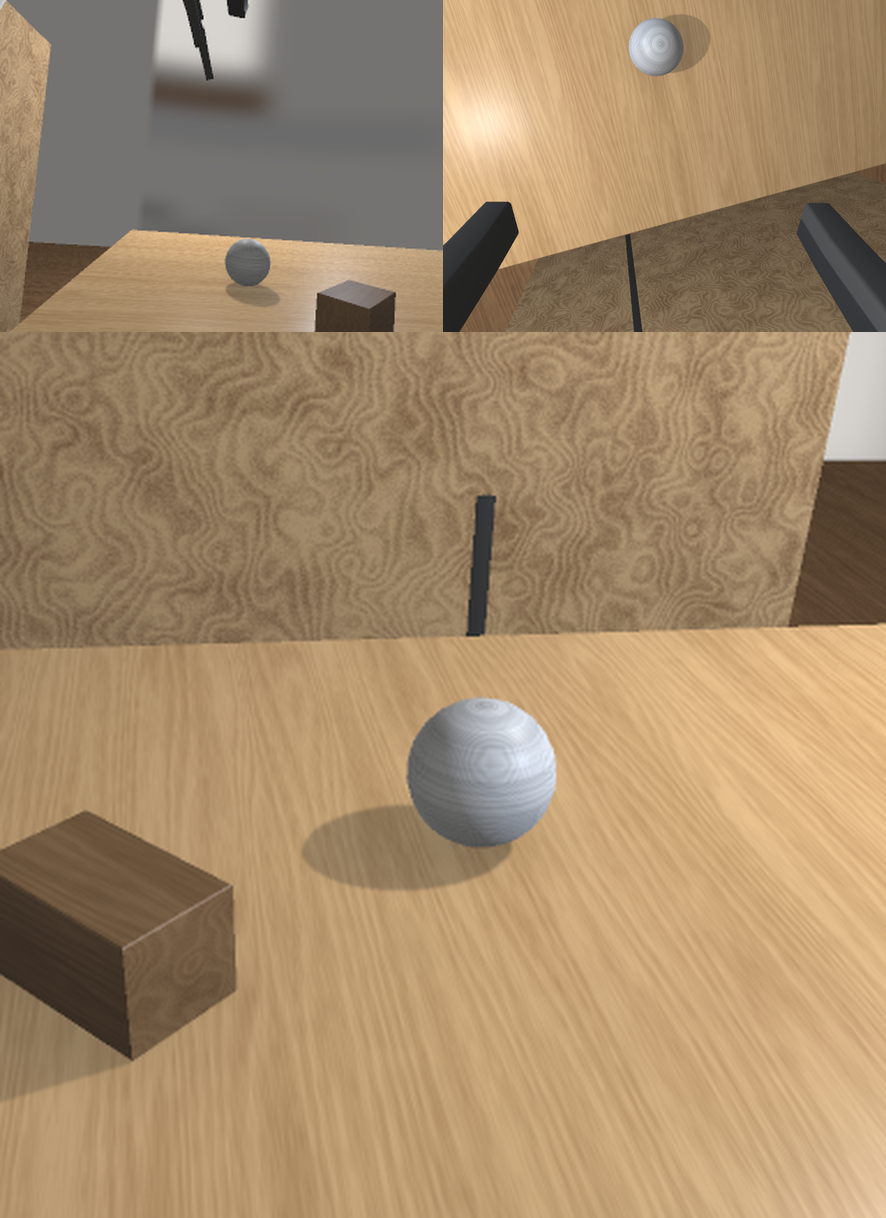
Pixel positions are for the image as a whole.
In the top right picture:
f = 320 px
Say whether the ball at (655, 47) is located less than 10in from the camera that shot this. Answer yes or no.
no
If you measured straight from the spot at pixel (553, 91) to the ball at (655, 47) with a ruler, what would you get (inches)?
around 5.9in
Say how far the spot at pixel (467, 217) is from the spot at pixel (639, 165). [inches]
around 9.5in
The spot at pixel (553, 91) nearer to the lens than the spot at pixel (797, 164)? Answer yes or no.
yes
At what distance from the camera does the spot at pixel (567, 63) appear (inches)?
around 16.3in
Would you say the spot at pixel (450, 67) sits under 8.5in away from the camera? Answer yes or no.
no
